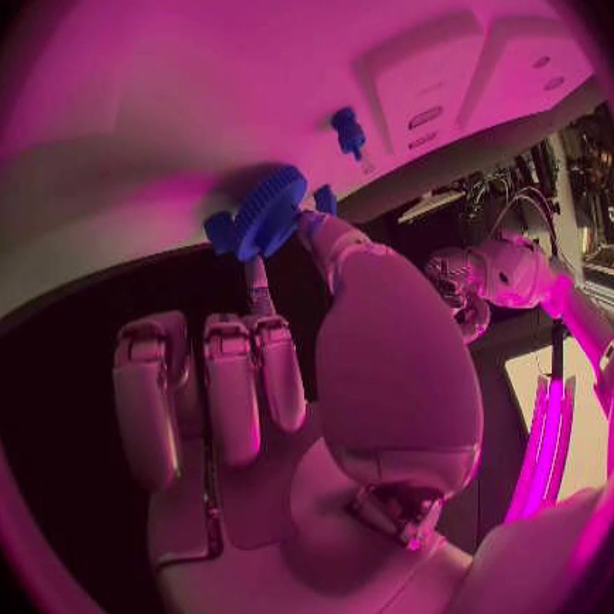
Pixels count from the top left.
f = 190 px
- If I'm looking through this camera, how far away is pixel [300, 135] in cm? Answer in a sentence.
- The camera is 8.5 cm from pixel [300, 135].
- If I'm looking through this camera, how far away is pixel [255, 197] in cm? Answer in a sentence.
- The camera is 9.9 cm from pixel [255, 197].
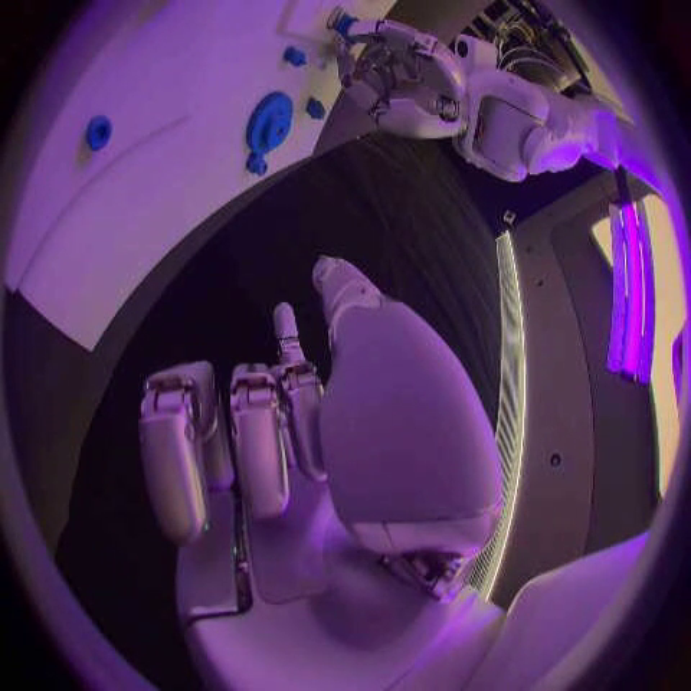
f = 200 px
- If I'm looking through this camera, how far away is pixel [249, 160] in cm? Answer in a sentence.
- The camera is 16.6 cm from pixel [249, 160].
- If I'm looking through this camera, how far away is pixel [236, 176] in cm? Answer in a sentence.
- The camera is 17.0 cm from pixel [236, 176].
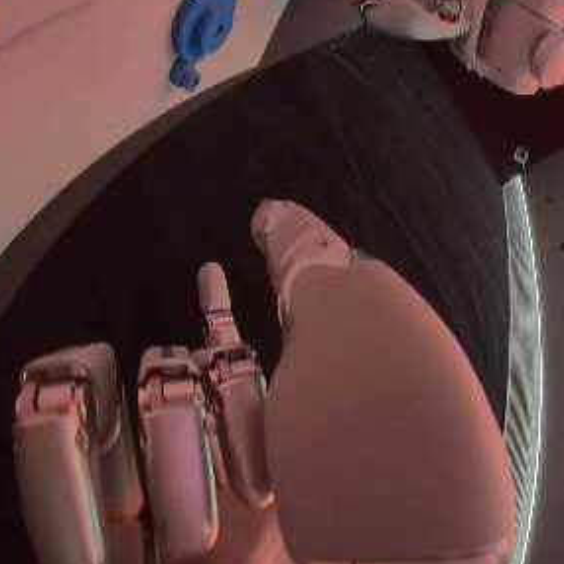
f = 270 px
- If I'm looking through this camera, how far away is pixel [133, 85] in cm? Answer in a sentence.
- The camera is 16.3 cm from pixel [133, 85].
- If I'm looking through this camera, how far away is pixel [79, 129] in cm? Answer in a sentence.
- The camera is 14.1 cm from pixel [79, 129].
